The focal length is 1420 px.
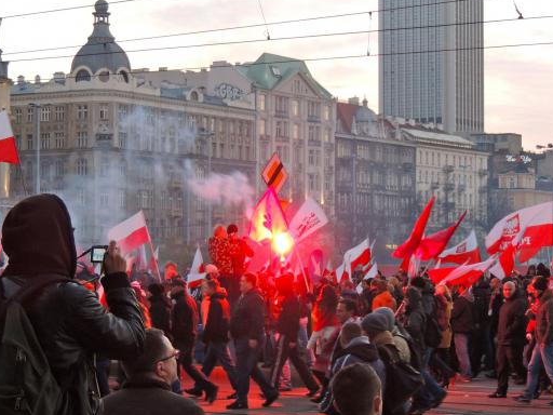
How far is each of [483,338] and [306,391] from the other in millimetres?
4547

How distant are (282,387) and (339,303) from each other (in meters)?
5.63

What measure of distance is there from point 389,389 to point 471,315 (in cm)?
1183

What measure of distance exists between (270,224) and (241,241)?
3.83ft

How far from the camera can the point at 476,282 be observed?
26422mm

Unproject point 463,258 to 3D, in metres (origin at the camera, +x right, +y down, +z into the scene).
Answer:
(3.68, 1.01, 27.84)

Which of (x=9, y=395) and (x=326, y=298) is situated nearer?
(x=9, y=395)

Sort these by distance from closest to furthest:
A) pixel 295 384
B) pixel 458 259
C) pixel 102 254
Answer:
pixel 102 254 → pixel 295 384 → pixel 458 259

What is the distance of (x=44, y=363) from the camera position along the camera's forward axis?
4.50 m

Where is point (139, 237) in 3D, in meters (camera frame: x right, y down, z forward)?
(-2.22, 0.48, 23.02)

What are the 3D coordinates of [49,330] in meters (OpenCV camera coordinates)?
(-0.73, 0.39, 4.57)

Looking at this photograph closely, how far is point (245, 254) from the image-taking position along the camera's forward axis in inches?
881

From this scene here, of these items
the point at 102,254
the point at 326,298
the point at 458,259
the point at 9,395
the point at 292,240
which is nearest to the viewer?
the point at 9,395

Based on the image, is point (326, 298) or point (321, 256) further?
point (321, 256)

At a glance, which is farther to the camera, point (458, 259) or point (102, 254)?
point (458, 259)

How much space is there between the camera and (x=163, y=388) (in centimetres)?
554

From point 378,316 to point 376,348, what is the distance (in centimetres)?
65

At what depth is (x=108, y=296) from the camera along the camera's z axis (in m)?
4.84

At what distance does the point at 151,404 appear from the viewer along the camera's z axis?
5427 mm

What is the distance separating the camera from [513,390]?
1915 centimetres

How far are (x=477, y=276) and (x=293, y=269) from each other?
119 inches

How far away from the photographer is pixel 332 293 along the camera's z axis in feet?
53.2

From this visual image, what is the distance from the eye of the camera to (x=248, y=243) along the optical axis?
23.1m
